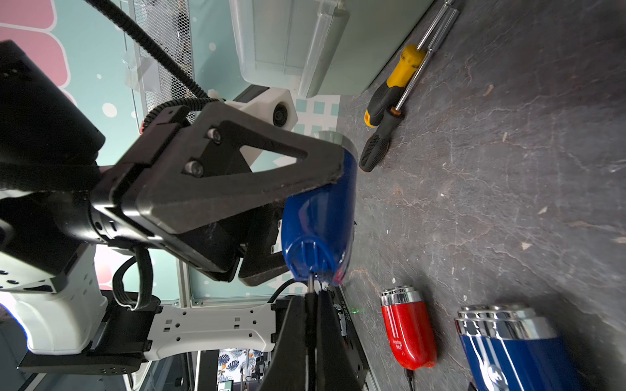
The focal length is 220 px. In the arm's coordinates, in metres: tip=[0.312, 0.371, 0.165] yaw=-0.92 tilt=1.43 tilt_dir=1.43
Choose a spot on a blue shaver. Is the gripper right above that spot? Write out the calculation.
Blue shaver: at (518, 359)
Where the gripper would land: (576, 306)
Error right in the picture ≈ -0.015 m
Error up in the picture ≈ -0.026 m
Picture right, in the arm's axes = (cos(yaw), sin(yaw)) = (cos(-0.92), sin(-0.92)) = (0.606, -0.796)
Picture up, in the arm's axes = (-sin(yaw), cos(yaw)) = (0.796, 0.606)
Move = error right × picture right + error up × picture up = -0.015 × (0.606, -0.796) + (-0.026) × (0.796, 0.606) = (-0.030, -0.004) m
Target = tip + move = (0.312, 0.371) + (-0.030, -0.004) = (0.282, 0.367) m
Length of the move = √((-0.030)² + (-0.004)²) = 0.030 m
Lined up (within 0.02 m)? 0.030 ≥ 0.02, so no
